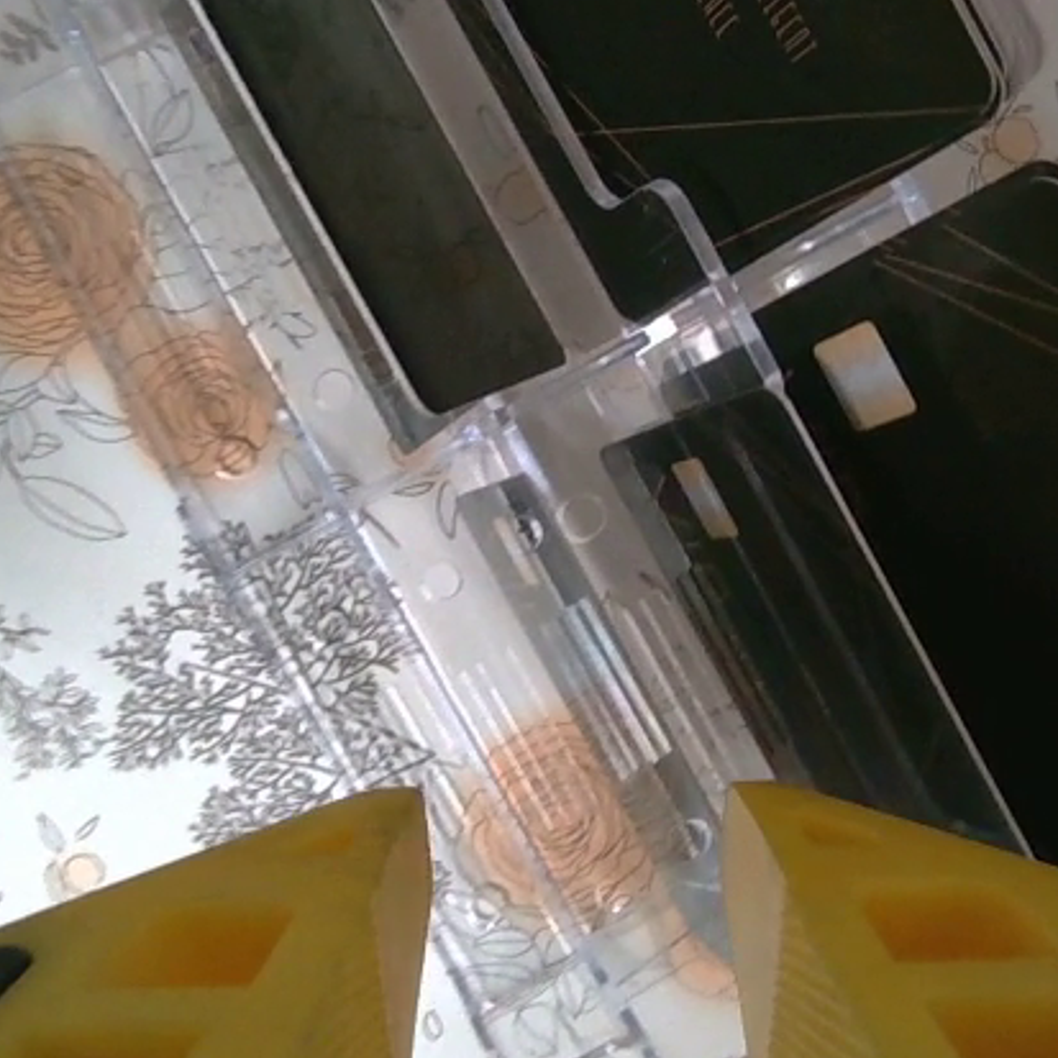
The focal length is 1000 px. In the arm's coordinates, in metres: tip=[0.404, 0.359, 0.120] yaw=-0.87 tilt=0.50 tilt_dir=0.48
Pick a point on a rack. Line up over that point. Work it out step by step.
Rack: pixel (326, 452)
Going straight down, the gripper lands at: (511, 661)
Offset right in the image ≈ -0.035 m
Offset up in the image ≈ 0.041 m
Image right, in the arm's axes = (cos(yaw), sin(yaw)) = (cos(-0.87), sin(-0.87)) = (0.645, -0.764)
Image up, in the arm's axes = (-sin(yaw), cos(yaw)) = (0.764, 0.645)
Move = offset right × image right + offset up × image up = -0.035 × (0.645, -0.764) + 0.041 × (0.764, 0.645) = (0.009, 0.053) m
New position = tip + move = (0.404, 0.359) + (0.009, 0.053) = (0.413, 0.412) m
Length of the move = √(0.009² + 0.053²) = 0.054 m
Lined up to begin with (within 0.02 m)? 0.054 ≥ 0.02, so no
